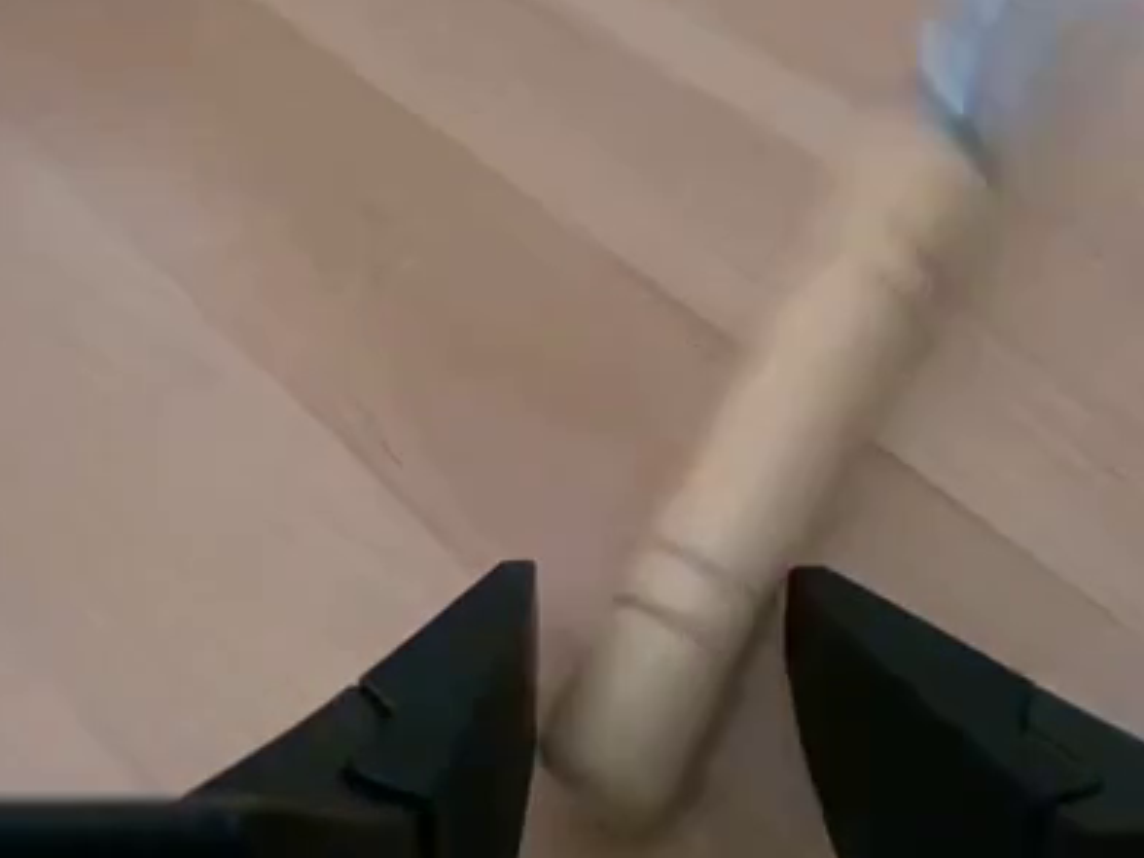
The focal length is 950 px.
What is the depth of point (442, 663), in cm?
7.9
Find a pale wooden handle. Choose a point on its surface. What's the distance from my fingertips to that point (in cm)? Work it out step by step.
Where the fingertips would meet: pixel (679, 608), depth ≈ 10.9 cm
Pale wooden handle: pixel (795, 421), depth ≈ 11.5 cm
Ahead = object depth - fingertip depth = 11.5 - 10.9 = 0.6 cm
Right of the fingertips ≈ 1.5 cm
Down from the fingertips ≈ -2.2 cm
Distance = sqrt(ahead^2 + right^2 + down^2) = sqrt(0.6^2 + 1.5^2 + (-2.2)^2) = 2.7 cm
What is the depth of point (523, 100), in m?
0.16
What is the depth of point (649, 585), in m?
0.11
